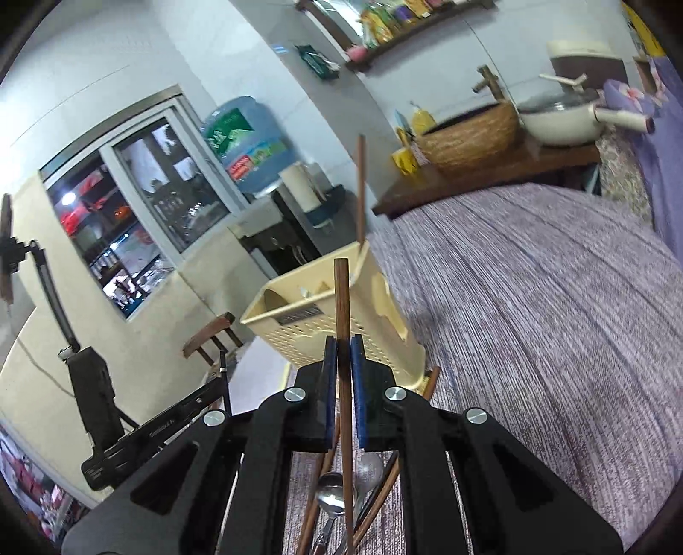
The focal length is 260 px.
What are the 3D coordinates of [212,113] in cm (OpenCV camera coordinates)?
(-48.6, -60.6, 75.9)

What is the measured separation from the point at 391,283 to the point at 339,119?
74.5 centimetres

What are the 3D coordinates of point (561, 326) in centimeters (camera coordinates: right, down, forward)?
(22.5, 5.2, 19.5)

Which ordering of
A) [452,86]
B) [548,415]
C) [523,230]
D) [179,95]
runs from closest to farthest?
[548,415] < [523,230] < [452,86] < [179,95]

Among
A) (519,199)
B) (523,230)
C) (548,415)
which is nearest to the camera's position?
(548,415)

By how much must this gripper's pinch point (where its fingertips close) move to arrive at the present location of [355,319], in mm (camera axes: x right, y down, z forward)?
(9, -1, 80)

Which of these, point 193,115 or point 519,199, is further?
point 193,115

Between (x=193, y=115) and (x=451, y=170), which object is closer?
(x=451, y=170)

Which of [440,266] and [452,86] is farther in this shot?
[452,86]

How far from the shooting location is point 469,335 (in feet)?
0.885

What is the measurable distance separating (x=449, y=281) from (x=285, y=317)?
0.822 ft

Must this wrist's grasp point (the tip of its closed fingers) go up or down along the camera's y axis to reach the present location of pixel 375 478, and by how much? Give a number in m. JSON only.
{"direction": "down", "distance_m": 0.154}

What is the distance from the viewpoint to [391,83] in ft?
3.048

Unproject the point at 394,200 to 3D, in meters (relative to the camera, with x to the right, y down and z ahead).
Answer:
(0.177, -0.257, 0.856)

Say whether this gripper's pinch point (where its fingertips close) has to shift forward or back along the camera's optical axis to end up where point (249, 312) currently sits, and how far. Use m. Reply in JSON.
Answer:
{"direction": "forward", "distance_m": 0.137}

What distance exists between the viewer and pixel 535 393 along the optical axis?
167 mm

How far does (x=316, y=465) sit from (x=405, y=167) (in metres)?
1.077

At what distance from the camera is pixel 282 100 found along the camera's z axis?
833 mm

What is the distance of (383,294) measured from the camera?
23.2cm

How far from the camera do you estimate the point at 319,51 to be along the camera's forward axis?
2.621 ft

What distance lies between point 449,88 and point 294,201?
800mm

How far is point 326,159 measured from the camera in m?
0.947

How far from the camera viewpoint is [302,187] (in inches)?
32.64

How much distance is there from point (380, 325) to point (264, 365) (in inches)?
13.13

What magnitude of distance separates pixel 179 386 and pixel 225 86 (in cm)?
131.9

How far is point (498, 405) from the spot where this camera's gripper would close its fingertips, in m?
0.170

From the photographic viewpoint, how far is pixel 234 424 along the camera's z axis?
6.5 cm
